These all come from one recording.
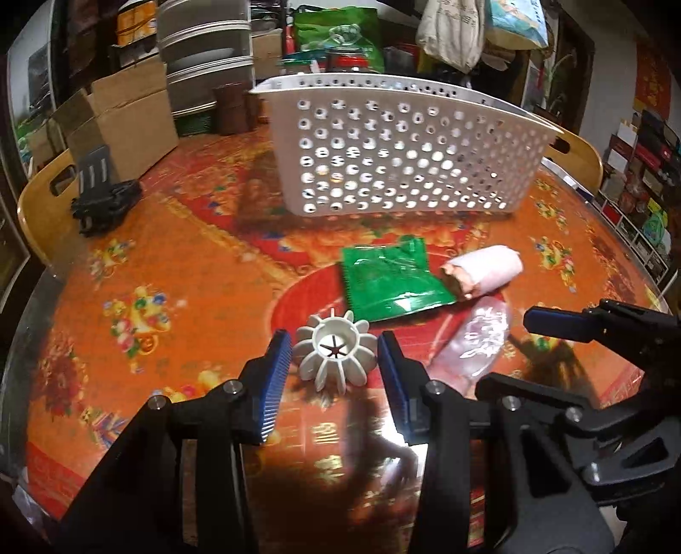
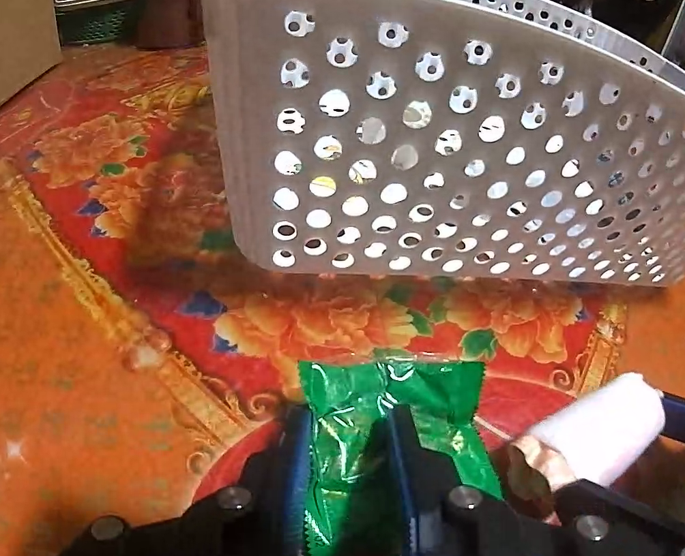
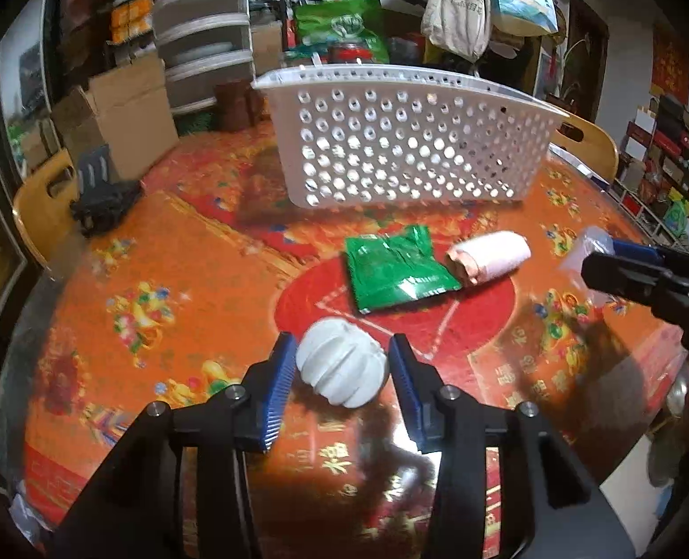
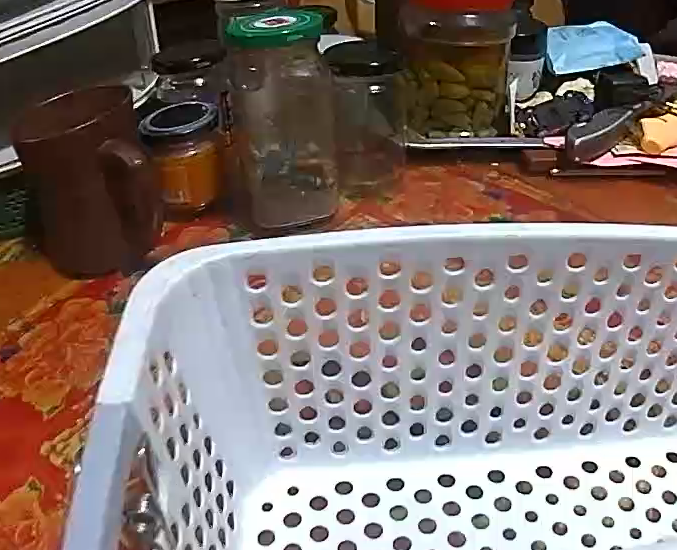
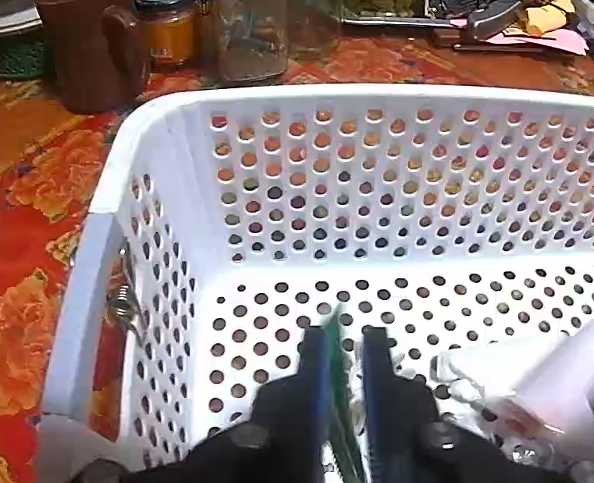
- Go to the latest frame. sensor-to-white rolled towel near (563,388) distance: 19 centimetres
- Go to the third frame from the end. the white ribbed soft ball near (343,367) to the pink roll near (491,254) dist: 13 centimetres
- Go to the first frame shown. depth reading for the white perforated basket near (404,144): 18 centimetres
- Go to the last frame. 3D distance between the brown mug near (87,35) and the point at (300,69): 20 centimetres
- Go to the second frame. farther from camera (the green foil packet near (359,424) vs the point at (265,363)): The point at (265,363)
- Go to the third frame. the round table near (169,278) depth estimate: 20 centimetres
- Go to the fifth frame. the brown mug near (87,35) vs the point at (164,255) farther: The brown mug near (87,35)
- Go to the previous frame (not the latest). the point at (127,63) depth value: 46 centimetres
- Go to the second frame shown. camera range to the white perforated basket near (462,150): 12 centimetres
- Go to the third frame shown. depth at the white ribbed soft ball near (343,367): 10 centimetres
